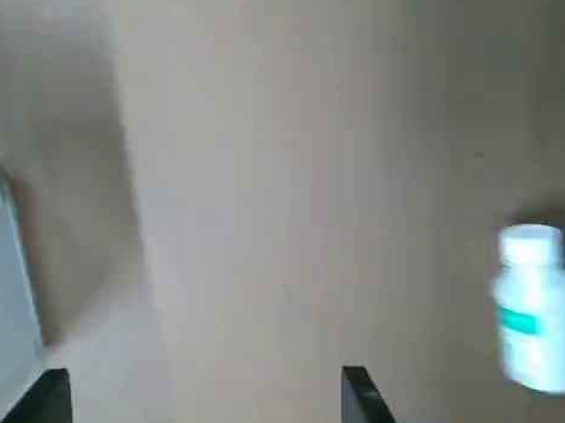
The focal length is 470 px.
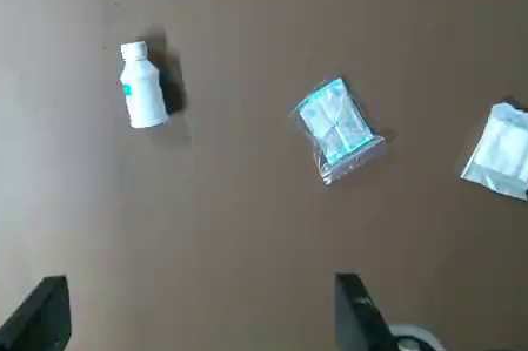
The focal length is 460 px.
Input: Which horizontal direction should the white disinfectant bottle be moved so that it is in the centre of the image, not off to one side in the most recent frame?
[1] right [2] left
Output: [1]
